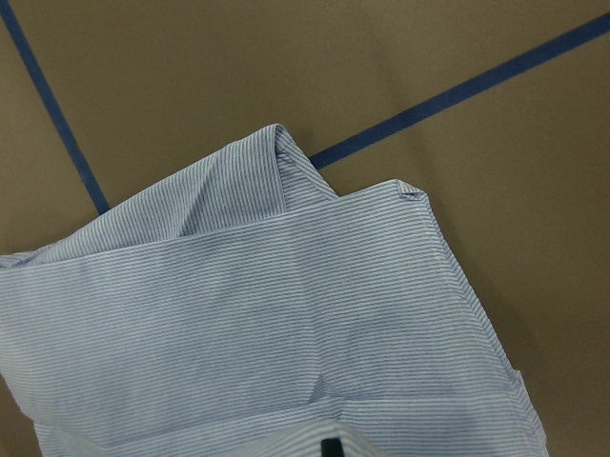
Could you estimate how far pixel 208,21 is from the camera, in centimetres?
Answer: 28.2 cm
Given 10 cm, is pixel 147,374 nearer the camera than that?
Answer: no
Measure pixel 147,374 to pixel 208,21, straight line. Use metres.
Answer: 0.240 m
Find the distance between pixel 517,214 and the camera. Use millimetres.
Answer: 266 mm
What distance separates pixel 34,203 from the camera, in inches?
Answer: 12.6 in
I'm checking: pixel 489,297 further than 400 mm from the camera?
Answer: no
